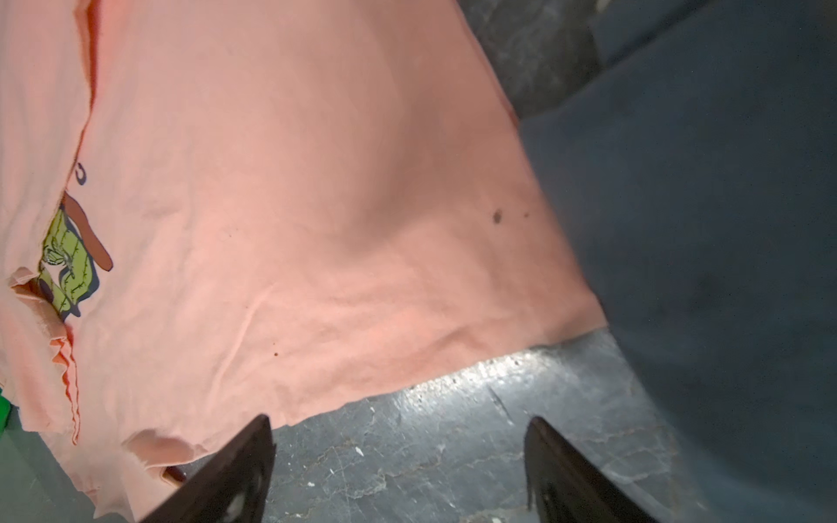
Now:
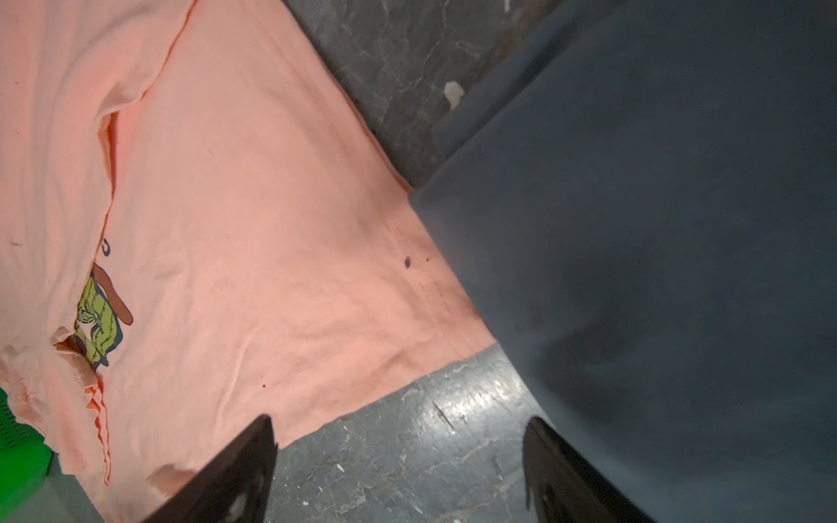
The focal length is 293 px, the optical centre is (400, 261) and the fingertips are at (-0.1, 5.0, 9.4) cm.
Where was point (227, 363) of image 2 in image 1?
[230, 324]
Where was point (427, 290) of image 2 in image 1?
[516, 255]
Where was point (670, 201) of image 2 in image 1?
out of view
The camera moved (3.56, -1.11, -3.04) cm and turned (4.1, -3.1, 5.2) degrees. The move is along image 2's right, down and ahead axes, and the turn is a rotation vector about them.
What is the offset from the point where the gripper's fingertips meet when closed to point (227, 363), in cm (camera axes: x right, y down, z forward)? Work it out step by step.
Match in image 1: (230, 324)
Lens distortion: small
Corrected for the turn = (230, 324) rotated by (-4.1, 3.1, -5.2) degrees = (255, 359)
Disparity in x = 255 - 227 = 28 px
Pixels from centre = 255 - 400 = -145 px
Depth = (focal length × move right - pixels from centre × move ahead) / disparity = (293 × 3.56 - (-145) × (-3.04)) / 28 = (1043.08 - 440.8) / 28 = 602.28 / 28 = 21.5 cm
Right of the camera ≈ -12.7 cm
Down from the camera ≈ 6.9 cm
Offset = (right, down, depth) - fingertips = (-12.7, 6.9, 21.5) - (-0.1, 5.0, 9.4) = (-12.6, 1.9, 12.1) cm
Would the fingertips close on that exact spot? no
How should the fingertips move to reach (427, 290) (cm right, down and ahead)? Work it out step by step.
Match in image 1: (516, 255)
Lens distortion: small
Corrected for the turn = (516, 255) rotated by (-4.1, 3.1, -5.2) degrees = (535, 265)
Disparity in x = 535 - 427 = 108 px
Pixels from centre = 535 - 400 = 135 px
Depth = (focal length × move right - pixels from centre × move ahead) / disparity = (293 × 3.56 - 135 × (-3.04)) / 108 = (1043.08 - (-410.4)) / 108 = 1453.48 / 108 = 13.5 cm
Right of the camera = (x - centre x) × depth / focal length = (427 - 400) × 13.5 / 293 = 1.2 cm
Down from the camera = (y - centre y) × depth / focal length = (290 - 261) × 13.5 / 293 = 1.3 cm
Offset = (right, down, depth) - fingertips = (1.2, 1.3, 13.5) - (-0.1, 5.0, 9.4) = (1.3, -3.7, 4.1) cm
Would the fingertips close on that exact spot? no
